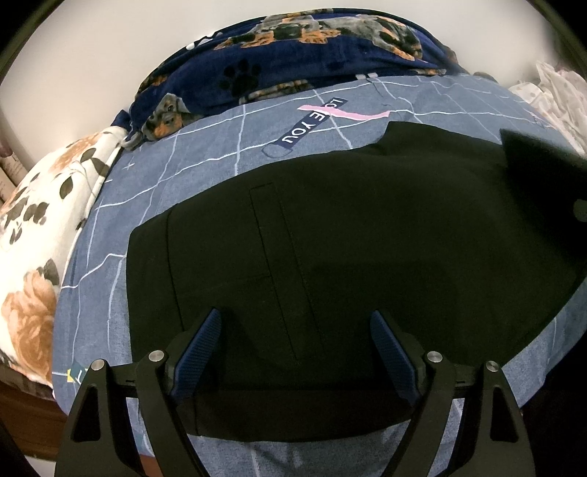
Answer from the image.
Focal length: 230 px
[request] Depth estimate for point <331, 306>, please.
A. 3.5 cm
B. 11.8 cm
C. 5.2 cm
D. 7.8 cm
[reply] B. 11.8 cm
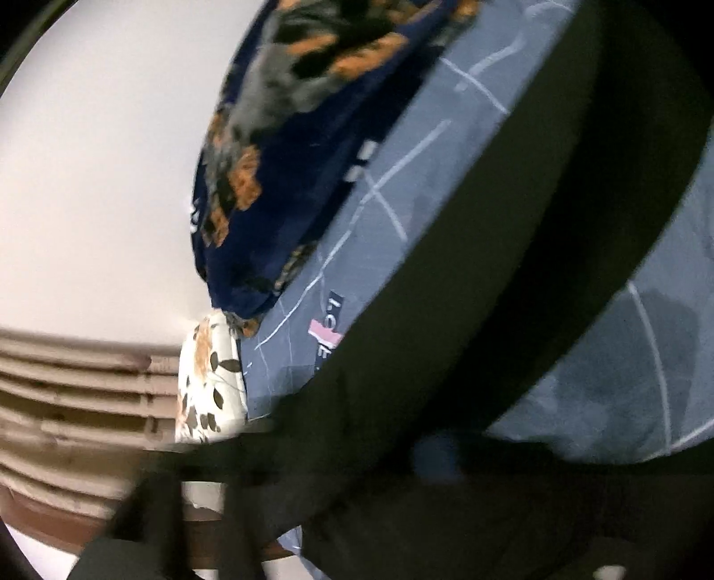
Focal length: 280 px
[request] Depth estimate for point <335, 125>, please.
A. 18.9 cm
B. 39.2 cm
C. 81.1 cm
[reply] A. 18.9 cm
